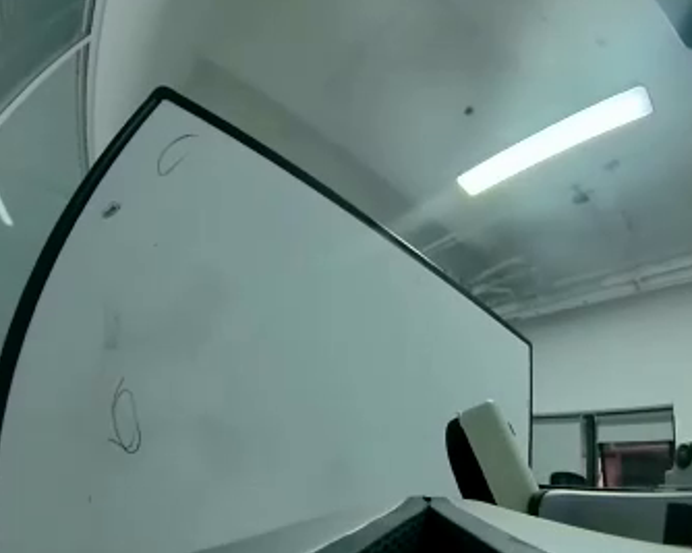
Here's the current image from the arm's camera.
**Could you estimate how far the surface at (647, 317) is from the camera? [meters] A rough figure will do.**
1.93

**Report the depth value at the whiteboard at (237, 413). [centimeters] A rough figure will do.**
37

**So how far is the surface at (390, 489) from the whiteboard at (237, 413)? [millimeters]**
301

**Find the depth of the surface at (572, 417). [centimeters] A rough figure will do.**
215

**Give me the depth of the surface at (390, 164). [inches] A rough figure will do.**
114

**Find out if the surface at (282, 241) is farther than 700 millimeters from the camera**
No

